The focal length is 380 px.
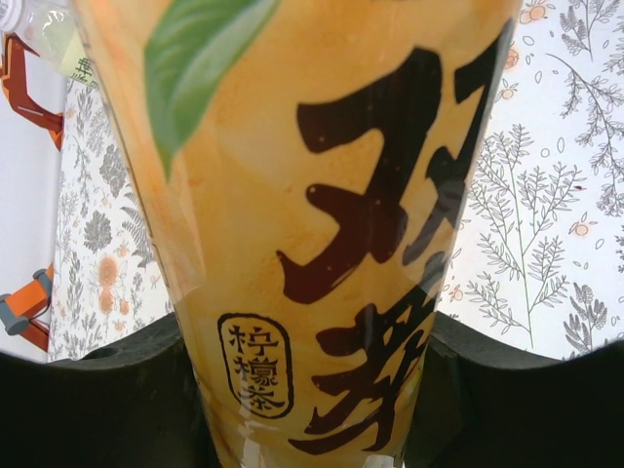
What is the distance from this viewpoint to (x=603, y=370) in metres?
0.04

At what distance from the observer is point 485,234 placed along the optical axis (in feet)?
1.00

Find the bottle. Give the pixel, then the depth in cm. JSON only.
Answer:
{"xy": [322, 224], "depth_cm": 5.3}

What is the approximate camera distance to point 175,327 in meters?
0.09

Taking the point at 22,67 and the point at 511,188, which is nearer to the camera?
the point at 511,188

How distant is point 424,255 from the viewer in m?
0.06

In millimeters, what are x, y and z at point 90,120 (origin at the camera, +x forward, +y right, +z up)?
(553, -319, 167)

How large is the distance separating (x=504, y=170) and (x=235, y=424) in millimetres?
292

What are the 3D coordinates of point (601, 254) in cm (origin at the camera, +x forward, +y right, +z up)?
(26.8, 20.8, -1.4)

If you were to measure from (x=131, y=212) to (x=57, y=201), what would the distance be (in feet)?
0.59

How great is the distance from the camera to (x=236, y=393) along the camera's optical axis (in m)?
0.07

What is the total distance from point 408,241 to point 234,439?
0.06 metres

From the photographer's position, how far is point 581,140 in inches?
10.89

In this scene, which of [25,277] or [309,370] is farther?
[25,277]

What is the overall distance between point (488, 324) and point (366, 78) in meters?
0.30

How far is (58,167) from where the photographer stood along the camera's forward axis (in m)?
0.60

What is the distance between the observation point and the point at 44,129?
59.8 cm

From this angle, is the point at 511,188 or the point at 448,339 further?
the point at 511,188
